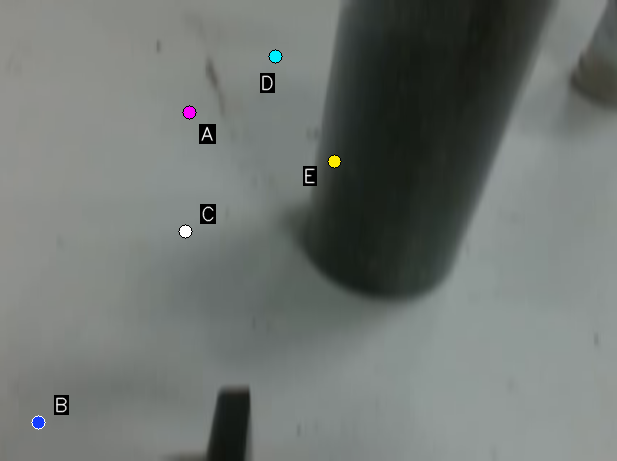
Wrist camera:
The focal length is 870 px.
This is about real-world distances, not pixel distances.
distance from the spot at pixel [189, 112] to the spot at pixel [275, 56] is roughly 6.0 centimetres
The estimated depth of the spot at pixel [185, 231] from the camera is 34.9 centimetres.
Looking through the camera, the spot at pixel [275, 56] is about 43.1 centimetres away.
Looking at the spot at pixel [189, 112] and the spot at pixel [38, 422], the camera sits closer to the spot at pixel [38, 422].
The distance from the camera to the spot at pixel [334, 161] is 30.2 centimetres.
